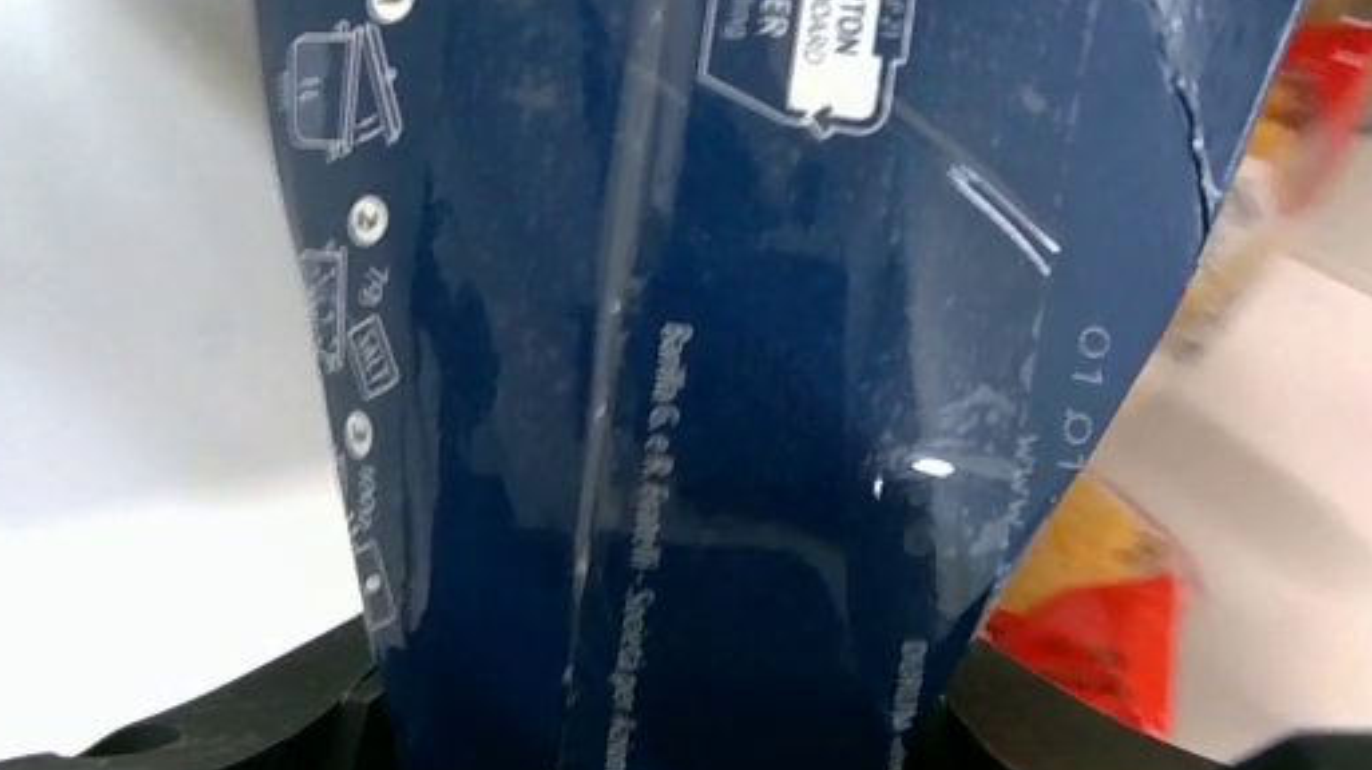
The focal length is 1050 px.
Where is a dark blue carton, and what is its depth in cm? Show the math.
Location: (758, 143)
Edges: (276, 135), (1094, 444)
Apparent span = √((1094 − 276)² + (444 − 135)²) = 874 px
Physical span ≈ 6.0 cm
Depth = focal length × physical span / apparent span = 1050 × 6.0 / 874 = 7.2 cm
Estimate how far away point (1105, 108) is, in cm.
6.8
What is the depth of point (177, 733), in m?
0.075
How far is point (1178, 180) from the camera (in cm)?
7.0
